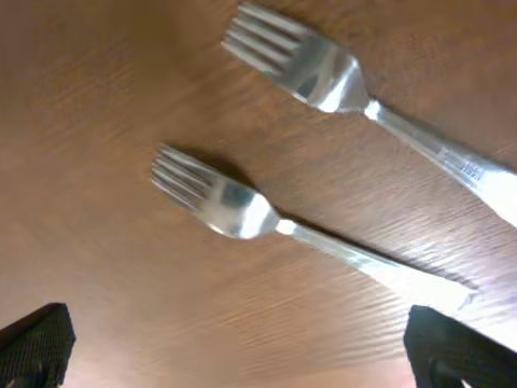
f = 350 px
(1) Camera distance of the fork located at 306,64?
Solution: Roughly 5.9 inches from the viewpoint.
(2) lateral delta fingertips to the fork located at 306,64
Solution: Should be 1.2 inches to the right.
